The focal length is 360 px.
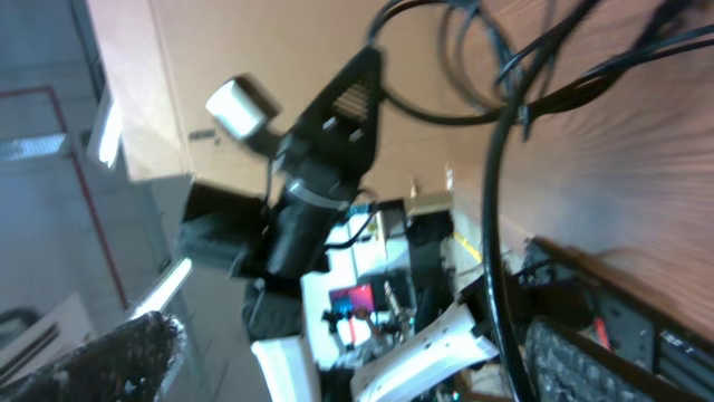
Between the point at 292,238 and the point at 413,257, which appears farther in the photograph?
the point at 413,257

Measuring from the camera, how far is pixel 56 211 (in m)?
3.054

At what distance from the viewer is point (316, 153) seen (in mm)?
259

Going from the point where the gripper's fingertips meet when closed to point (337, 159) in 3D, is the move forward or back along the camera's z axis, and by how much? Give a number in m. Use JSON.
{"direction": "forward", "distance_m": 0.170}

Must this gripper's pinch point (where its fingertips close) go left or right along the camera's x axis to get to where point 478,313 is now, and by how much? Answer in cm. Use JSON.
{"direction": "right", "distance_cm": 14.6}

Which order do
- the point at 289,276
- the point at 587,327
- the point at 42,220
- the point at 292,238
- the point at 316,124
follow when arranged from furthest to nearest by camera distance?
the point at 42,220 → the point at 587,327 → the point at 289,276 → the point at 292,238 → the point at 316,124

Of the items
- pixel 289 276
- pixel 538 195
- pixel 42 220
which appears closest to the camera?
pixel 289 276

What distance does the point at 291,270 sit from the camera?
320 mm

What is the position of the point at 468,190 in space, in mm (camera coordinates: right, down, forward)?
(272, -21, 865)

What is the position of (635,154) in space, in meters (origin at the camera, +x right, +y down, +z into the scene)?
(0.290, -0.046, 0.370)

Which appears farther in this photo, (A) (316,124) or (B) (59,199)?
(B) (59,199)

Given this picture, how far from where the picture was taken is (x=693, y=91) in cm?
30.3

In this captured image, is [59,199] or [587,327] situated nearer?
[587,327]

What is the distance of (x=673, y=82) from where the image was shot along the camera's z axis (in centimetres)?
31.9

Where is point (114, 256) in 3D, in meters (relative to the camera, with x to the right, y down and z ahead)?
(-2.296, 0.547, 3.443)

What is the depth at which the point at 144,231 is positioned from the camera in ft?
11.287

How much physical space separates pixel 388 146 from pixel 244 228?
0.714 meters

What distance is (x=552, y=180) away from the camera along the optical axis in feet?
1.699

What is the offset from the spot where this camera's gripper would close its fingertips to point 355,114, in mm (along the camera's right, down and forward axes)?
(1, -99, 181)

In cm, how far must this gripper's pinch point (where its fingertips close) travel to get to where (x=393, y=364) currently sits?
40.9

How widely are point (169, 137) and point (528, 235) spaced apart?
0.853 m

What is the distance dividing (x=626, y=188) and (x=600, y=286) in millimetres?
119

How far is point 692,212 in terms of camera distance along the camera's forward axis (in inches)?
12.62

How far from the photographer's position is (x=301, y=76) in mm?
910

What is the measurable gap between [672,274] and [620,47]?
232 mm

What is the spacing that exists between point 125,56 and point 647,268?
1088mm

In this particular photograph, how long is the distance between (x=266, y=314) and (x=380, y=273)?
3.543 m
